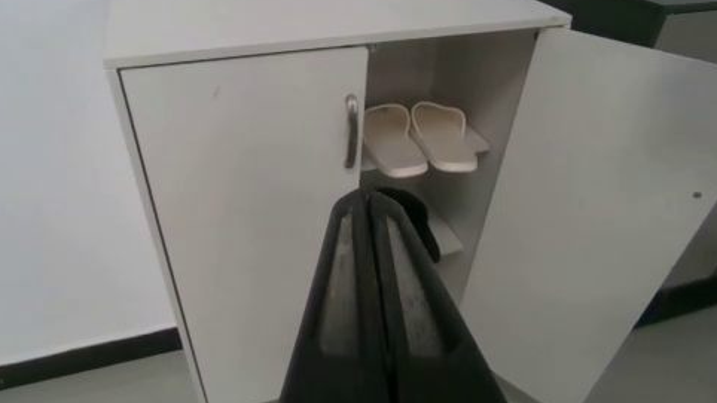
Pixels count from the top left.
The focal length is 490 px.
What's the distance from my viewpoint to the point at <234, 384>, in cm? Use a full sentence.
From the viewpoint of this photo, the point at <234, 384> is 74.9 centimetres away.
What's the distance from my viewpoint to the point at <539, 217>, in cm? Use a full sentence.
Judging by eye, the point at <539, 217> is 71.1 centimetres from the camera.
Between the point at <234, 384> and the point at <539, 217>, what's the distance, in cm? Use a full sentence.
The point at <234, 384> and the point at <539, 217> are 53.2 centimetres apart.
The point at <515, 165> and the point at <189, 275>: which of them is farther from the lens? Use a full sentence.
Depth comparison of the point at <515, 165> and the point at <189, 275>: the farther is the point at <515, 165>.
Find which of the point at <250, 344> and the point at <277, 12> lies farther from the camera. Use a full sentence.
In this photo, of the point at <250, 344> and the point at <277, 12>, the more distant one is the point at <250, 344>.
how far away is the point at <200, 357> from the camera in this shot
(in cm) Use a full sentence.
The distance from the camera to the point at <200, 357> is 67.5 centimetres.
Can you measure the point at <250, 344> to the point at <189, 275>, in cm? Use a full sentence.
The direct distance between the point at <250, 344> and the point at <189, 275> works out to 18.1 centimetres.
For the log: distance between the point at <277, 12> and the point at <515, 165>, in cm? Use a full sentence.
The straight-line distance between the point at <277, 12> and the point at <515, 165> is 38.4 centimetres.
